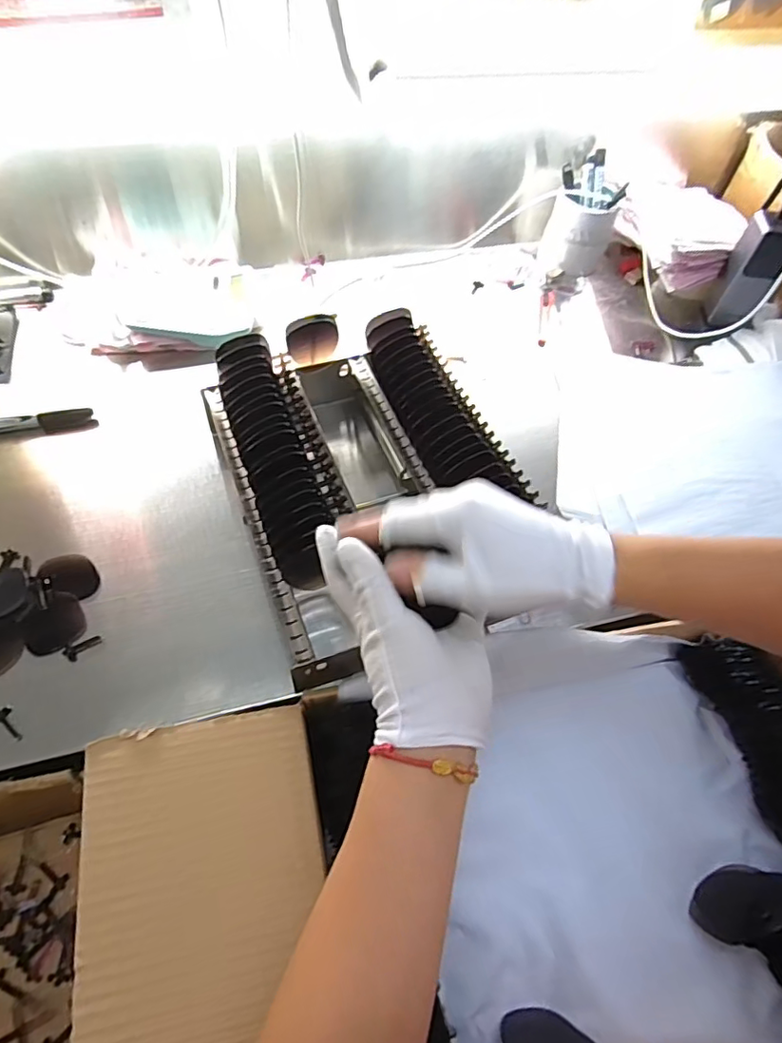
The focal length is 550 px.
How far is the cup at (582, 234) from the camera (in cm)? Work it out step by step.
Edges: (574, 193), (544, 275)
Physical size: about 12.4 cm
Size in the image = sqrt((574 - 544)^2 + (275 - 193)^2) = 87 px
Distance from the camera = focal length * physical size / size in the image = 550 * 12.4 / 87 = 78.4 cm
